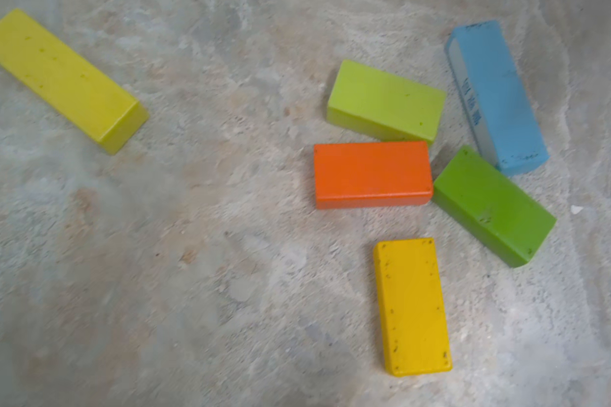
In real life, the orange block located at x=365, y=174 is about 5.8 cm long.
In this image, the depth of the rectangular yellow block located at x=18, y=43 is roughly 16.7 cm.
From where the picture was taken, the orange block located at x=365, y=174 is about 16.3 cm away.
